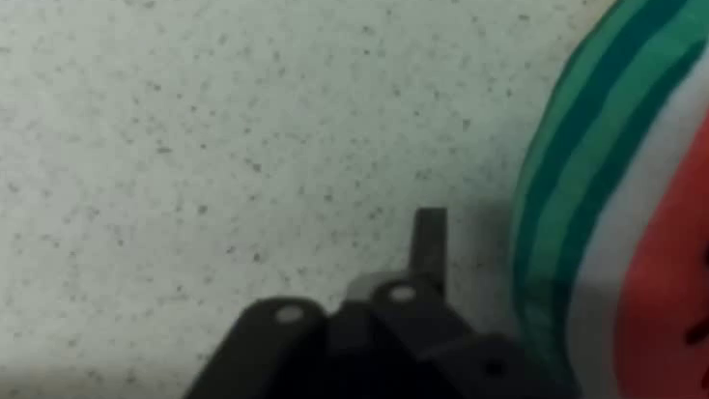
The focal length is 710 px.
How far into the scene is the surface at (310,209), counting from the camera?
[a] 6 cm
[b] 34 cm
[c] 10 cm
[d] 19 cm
d
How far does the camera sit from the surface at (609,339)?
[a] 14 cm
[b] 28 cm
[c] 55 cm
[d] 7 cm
a
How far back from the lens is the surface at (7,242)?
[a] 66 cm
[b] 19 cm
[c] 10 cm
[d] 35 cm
b
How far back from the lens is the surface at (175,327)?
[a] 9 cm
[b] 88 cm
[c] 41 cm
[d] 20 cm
d
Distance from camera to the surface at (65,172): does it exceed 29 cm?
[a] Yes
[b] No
b
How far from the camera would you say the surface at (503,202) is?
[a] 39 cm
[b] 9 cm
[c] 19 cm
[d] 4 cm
c
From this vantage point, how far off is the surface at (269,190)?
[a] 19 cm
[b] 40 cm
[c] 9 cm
a
